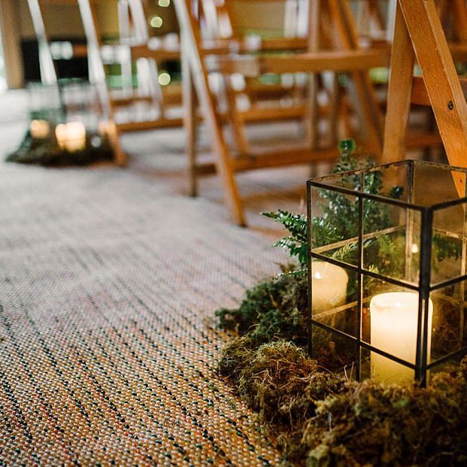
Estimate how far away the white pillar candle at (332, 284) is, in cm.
102.3
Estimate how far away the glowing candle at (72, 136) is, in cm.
312.3
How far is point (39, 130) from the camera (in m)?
3.268
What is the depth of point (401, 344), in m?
0.936
